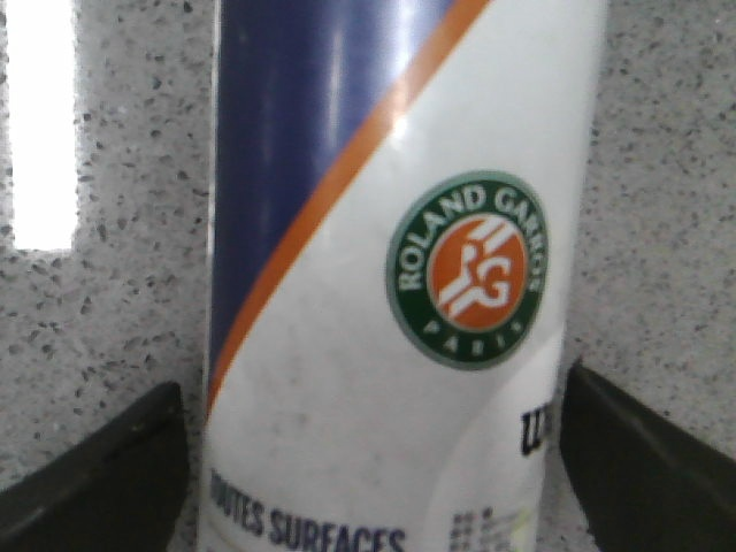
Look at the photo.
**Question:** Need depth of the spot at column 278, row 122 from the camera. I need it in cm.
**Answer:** It's roughly 7.7 cm from the lens.

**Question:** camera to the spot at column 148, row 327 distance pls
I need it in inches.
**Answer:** Approximately 5.7 in.

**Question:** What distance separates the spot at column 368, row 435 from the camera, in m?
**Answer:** I'd say 0.082 m.

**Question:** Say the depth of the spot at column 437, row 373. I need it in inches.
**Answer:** Estimated at 3.2 in.

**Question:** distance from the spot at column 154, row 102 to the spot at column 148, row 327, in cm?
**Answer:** About 5.5 cm.

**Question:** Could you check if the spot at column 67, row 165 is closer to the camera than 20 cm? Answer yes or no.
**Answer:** yes

